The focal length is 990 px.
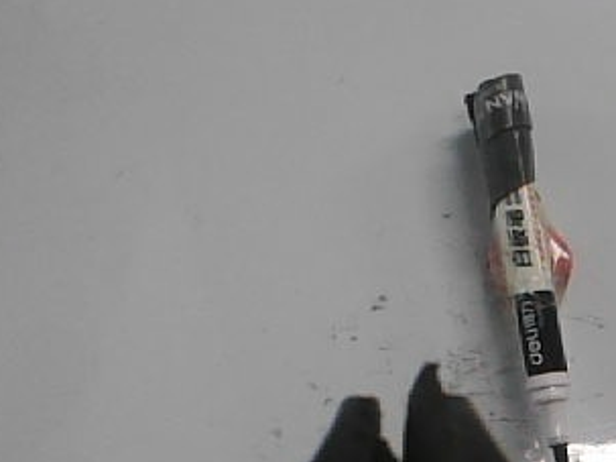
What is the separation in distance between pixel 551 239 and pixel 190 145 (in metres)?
0.143

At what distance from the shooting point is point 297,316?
36.6cm

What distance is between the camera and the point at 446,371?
13.89 inches

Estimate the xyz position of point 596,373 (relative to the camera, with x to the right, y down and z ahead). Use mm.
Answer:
(102, 50, 344)

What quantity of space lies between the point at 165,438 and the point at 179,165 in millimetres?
103

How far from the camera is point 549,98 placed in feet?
1.232

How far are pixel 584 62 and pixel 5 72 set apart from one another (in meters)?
0.228

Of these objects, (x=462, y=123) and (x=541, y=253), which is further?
(x=462, y=123)

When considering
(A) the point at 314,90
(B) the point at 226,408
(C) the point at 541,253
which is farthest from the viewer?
(A) the point at 314,90

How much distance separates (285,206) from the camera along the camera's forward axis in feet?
1.243

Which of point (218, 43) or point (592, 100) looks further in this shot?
point (218, 43)

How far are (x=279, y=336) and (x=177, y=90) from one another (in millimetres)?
107

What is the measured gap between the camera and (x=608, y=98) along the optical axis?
0.372 m

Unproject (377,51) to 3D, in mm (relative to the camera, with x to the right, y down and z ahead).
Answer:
(27, -70, 392)

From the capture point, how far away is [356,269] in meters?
0.368

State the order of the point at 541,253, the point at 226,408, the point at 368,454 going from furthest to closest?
the point at 226,408
the point at 541,253
the point at 368,454

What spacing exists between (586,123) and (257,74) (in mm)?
129

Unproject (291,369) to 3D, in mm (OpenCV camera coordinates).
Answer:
(-6, 50, 361)

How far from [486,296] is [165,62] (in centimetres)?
15.7

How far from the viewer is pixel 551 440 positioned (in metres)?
0.319

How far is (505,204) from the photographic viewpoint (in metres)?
0.338

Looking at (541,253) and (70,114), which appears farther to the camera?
(70,114)

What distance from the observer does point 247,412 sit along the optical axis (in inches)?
14.12
